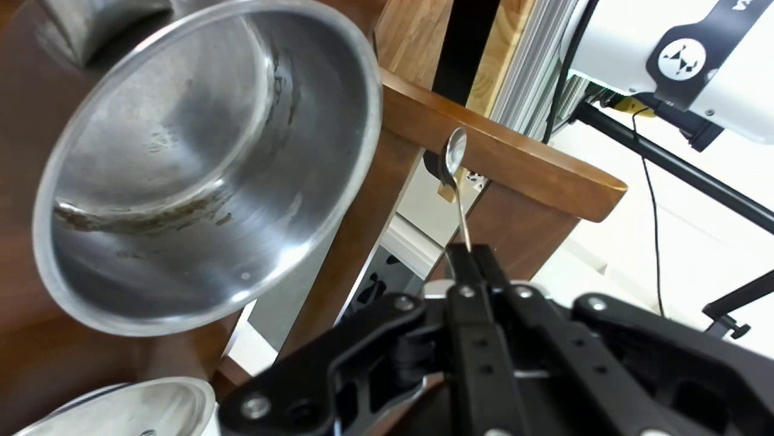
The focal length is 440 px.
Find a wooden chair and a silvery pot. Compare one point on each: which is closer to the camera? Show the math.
Wooden chair: at (501, 157), depth ~ 32.3 cm
Silvery pot: at (314, 188), depth ~ 25.4 cm
Depths: 25.4 < 32.3
Closer: silvery pot
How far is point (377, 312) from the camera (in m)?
0.116
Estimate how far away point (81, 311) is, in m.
0.151
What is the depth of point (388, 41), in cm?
34.1
